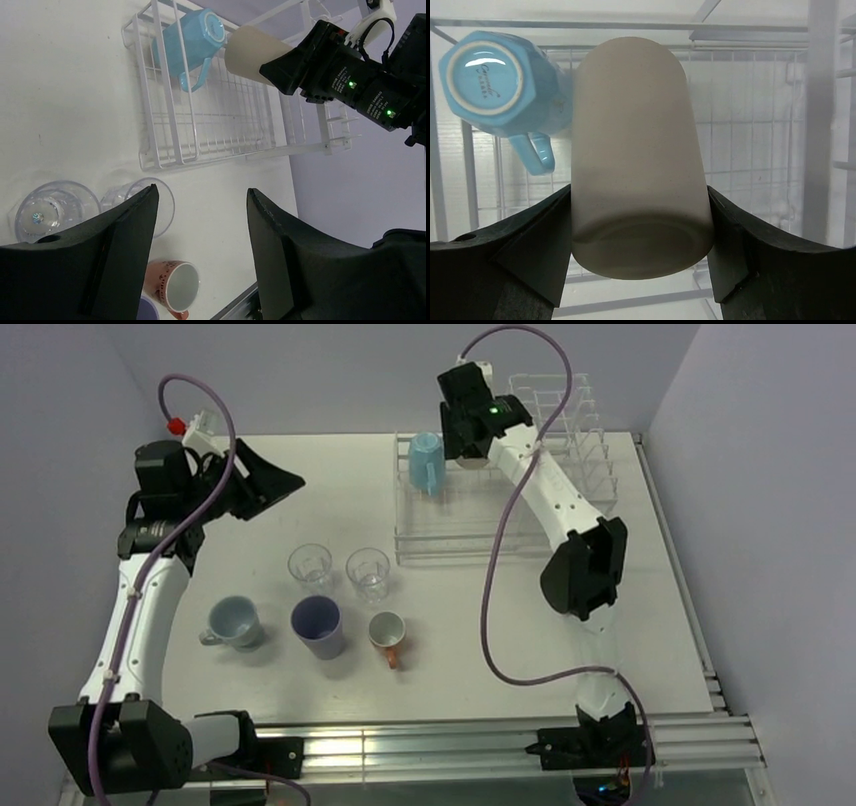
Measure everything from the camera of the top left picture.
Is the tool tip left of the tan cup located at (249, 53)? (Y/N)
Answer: Y
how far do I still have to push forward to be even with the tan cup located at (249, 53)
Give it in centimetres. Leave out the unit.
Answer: 32
